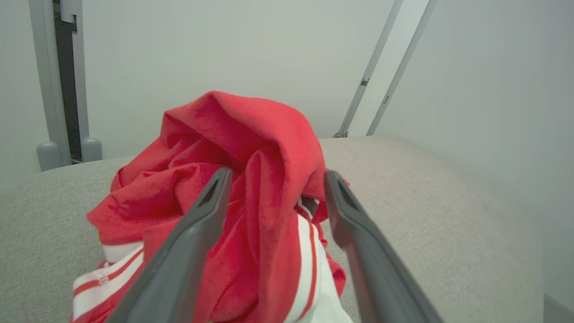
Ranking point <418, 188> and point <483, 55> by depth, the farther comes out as point <483, 55>.
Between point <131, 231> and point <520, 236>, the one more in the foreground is point <131, 231>.
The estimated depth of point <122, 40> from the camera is 0.481 m.
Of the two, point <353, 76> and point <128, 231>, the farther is point <353, 76>.
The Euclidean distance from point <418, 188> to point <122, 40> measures 0.697 m.
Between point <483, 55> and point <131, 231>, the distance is 1.055 m.
